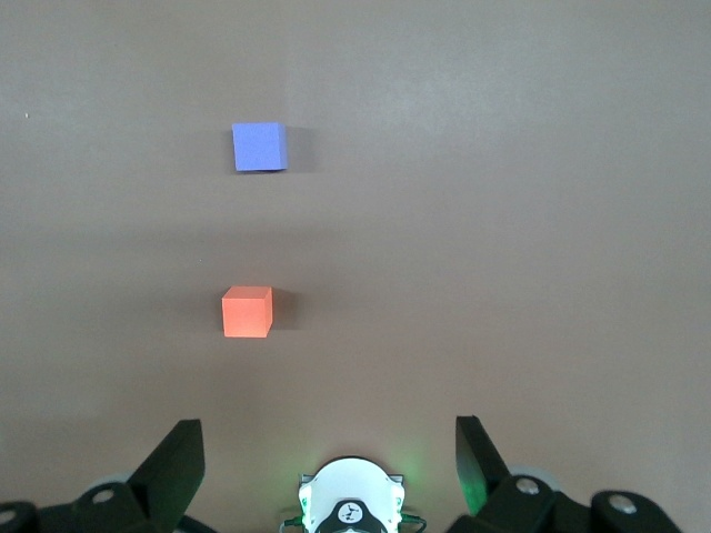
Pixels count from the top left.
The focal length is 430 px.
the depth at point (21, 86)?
595 millimeters.
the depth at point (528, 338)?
693 millimeters.
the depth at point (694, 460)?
754 millimeters.
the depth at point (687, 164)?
621 millimeters.
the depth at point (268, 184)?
631 millimeters.
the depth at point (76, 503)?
102 millimeters.
